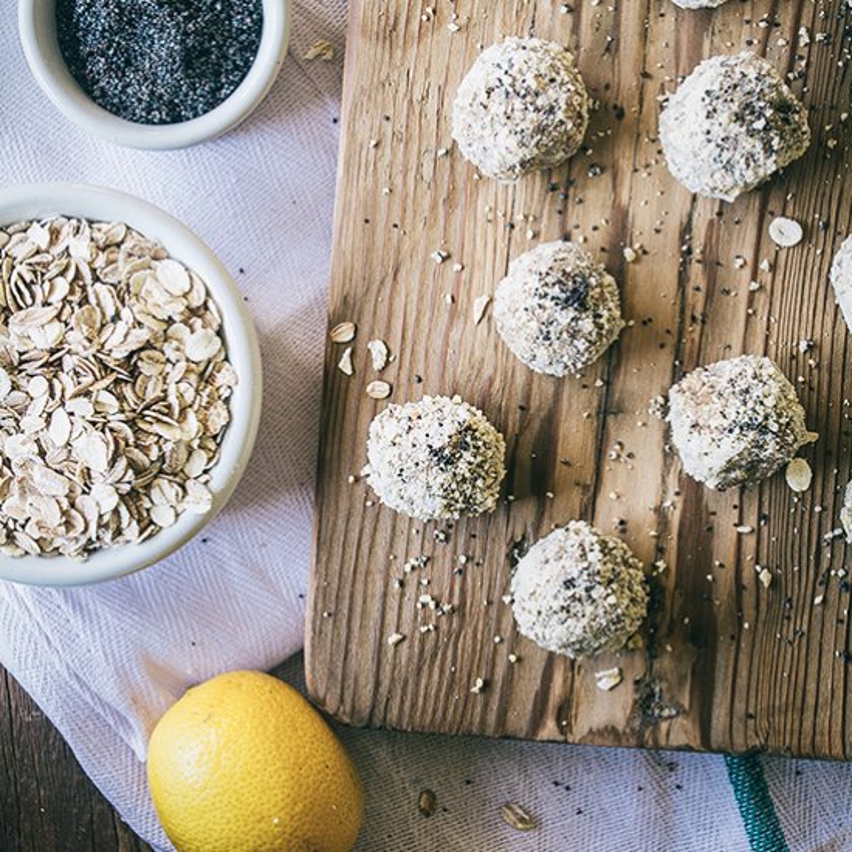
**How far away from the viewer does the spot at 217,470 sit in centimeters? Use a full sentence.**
The spot at 217,470 appears at a camera distance of 47.7 centimeters.

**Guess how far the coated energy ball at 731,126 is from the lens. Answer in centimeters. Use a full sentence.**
The z-distance from the camera to the coated energy ball at 731,126 is 47.1 centimeters.

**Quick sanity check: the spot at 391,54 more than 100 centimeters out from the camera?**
No

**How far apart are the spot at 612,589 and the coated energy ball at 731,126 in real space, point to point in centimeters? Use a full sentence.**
The segment joining the spot at 612,589 and the coated energy ball at 731,126 has a length of 12.5 centimeters.

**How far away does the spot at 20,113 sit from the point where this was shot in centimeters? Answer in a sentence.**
The distance between the camera and the spot at 20,113 comes out to 51.4 centimeters.

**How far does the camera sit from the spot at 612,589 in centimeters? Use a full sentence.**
The photo places the spot at 612,589 at a depth of 47.6 centimeters.

